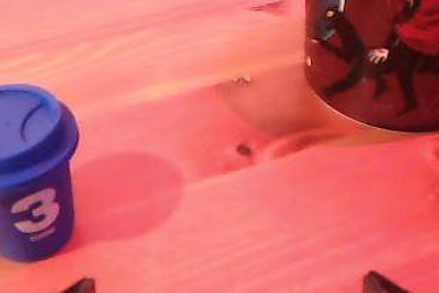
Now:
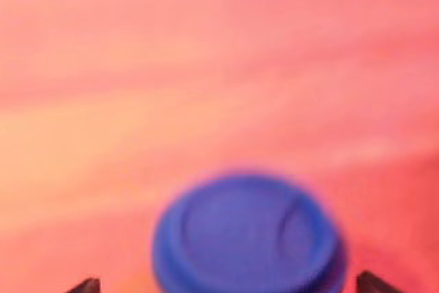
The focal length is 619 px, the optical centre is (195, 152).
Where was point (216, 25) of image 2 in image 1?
[38, 15]
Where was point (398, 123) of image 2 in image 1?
[180, 70]
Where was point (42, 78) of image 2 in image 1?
out of view
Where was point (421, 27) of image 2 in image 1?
[208, 0]
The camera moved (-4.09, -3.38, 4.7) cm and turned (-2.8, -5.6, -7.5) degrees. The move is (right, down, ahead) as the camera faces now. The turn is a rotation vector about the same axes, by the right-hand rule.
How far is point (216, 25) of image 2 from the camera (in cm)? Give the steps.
In image 1: (38, 15)
Lens distortion: small
Corrected for the turn = (38, 15) rotated by (2.8, 5.6, 7.5) degrees = (120, -30)
Disparity in x = 120 - 216 = -96 px
Pixels from centre = 120 - 195 = -75 px
Depth = (focal length * move right - pixels from centre * move ahead) / disparity = (619 * (-4.09) - (-75) * 4.7) / (-96) = (-2531.71 - (-352.5)) / (-96) = -2179.21 / (-96) = 22.7 cm
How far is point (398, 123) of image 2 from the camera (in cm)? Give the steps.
In image 1: (180, 70)
Lens distortion: small
Corrected for the turn = (180, 70) rotated by (2.8, 5.6, 7.5) degrees = (254, 41)
Disparity in x = 254 - 398 = -144 px
Pixels from centre = 254 - 195 = 59 px
Depth = (focal length * move right - pixels from centre * move ahead) / disparity = (619 * (-4.09) - 59 * 4.7) / (-144) = (-2531.71 - 277.3) / (-144) = -2809.01 / (-144) = 19.5 cm
